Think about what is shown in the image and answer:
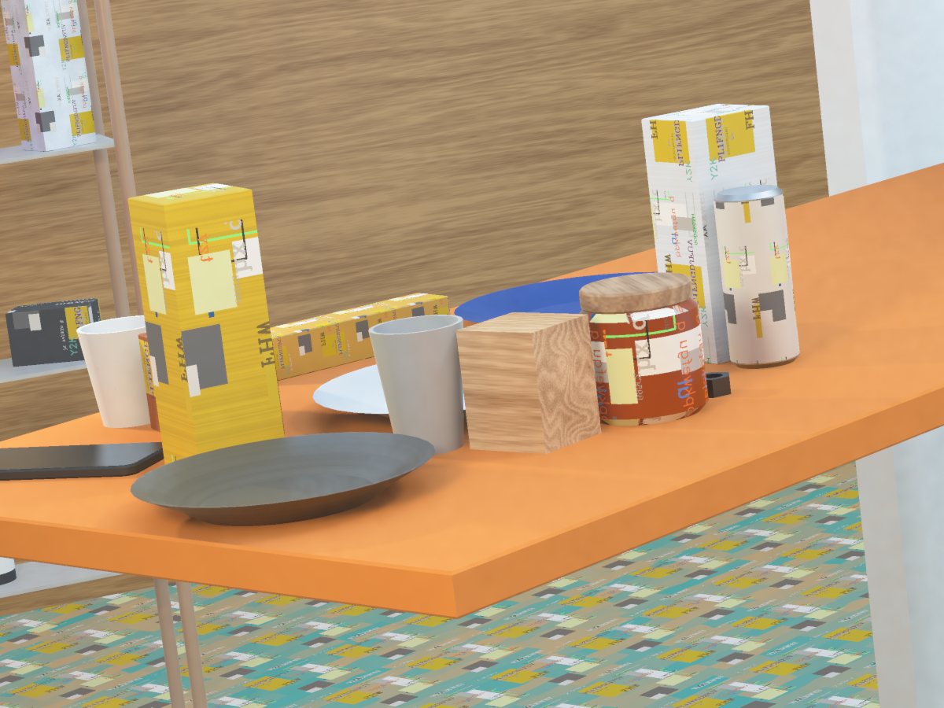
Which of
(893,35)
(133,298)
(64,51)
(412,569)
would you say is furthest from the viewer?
(133,298)

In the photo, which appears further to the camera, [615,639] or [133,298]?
[133,298]

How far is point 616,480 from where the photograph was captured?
6.821 feet

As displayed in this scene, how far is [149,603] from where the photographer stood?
5.407m

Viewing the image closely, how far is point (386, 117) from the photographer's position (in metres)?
5.545

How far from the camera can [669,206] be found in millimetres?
2433

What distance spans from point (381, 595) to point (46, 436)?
59.9cm

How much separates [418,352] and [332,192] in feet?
10.987

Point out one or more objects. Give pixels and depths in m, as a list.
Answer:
- plate [283,477]: 2.189 m
- can [756,276]: 2.370 m

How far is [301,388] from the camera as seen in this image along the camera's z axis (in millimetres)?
2532

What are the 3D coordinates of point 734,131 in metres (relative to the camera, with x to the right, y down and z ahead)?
(0.201, -0.170, 2.410)

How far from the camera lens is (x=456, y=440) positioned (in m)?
2.231

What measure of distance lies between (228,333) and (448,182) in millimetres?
3395

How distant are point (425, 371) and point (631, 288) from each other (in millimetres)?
160

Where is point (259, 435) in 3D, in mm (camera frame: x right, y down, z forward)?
(-151, 58, 2238)

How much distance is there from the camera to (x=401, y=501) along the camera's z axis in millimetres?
2093

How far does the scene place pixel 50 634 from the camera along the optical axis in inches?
208.00

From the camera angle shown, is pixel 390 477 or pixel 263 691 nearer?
pixel 390 477
